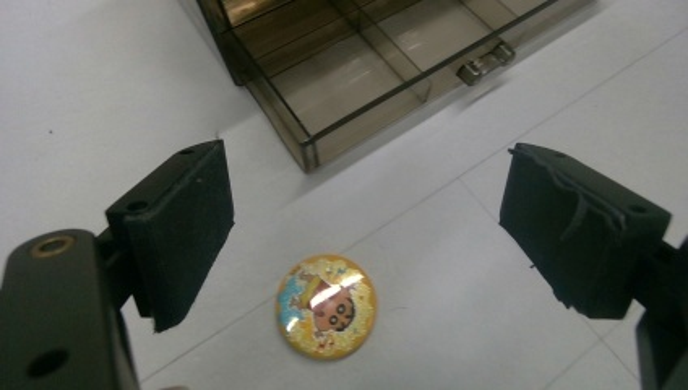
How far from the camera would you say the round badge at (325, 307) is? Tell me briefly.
152 mm from the camera.
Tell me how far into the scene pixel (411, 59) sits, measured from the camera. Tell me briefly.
Depth: 212 mm.
